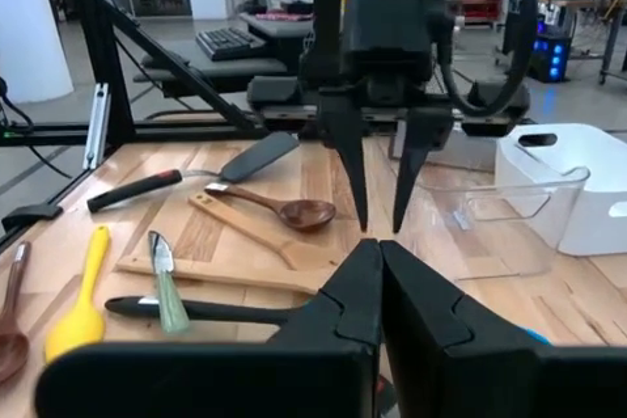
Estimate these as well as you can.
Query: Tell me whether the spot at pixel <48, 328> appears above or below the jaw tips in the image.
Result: The spot at pixel <48, 328> appears below the jaw tips in the image.
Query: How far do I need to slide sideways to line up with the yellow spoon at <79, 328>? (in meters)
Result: Close to 0.228 m left.
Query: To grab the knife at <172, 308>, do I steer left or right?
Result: For the knife at <172, 308>, it's left.
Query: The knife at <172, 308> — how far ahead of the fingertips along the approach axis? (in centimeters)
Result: About 18.6 cm along the axis.
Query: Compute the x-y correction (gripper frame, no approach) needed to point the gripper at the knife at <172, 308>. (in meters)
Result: It's 0.145 m left and 0.156 m down.
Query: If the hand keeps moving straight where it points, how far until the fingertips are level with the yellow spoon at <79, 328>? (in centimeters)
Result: The yellow spoon at <79, 328> is 19.0 cm ahead.
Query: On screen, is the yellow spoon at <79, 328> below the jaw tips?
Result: Yes.
